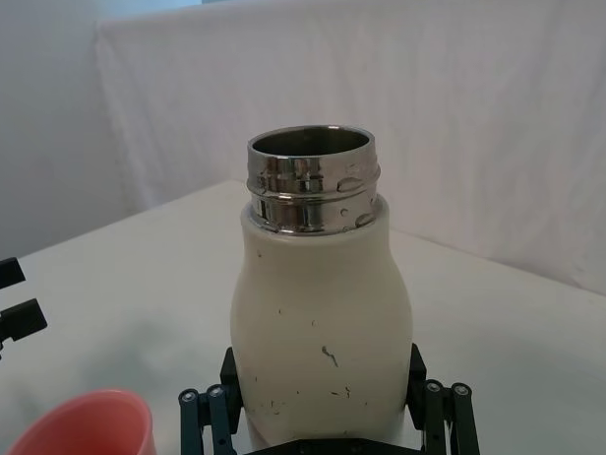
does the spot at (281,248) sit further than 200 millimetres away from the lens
No
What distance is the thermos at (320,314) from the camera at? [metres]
0.12 metres
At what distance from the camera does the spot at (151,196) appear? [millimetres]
979 millimetres
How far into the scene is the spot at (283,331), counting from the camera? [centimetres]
12 centimetres
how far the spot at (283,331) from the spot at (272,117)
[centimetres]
51 centimetres
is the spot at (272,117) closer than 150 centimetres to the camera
Yes
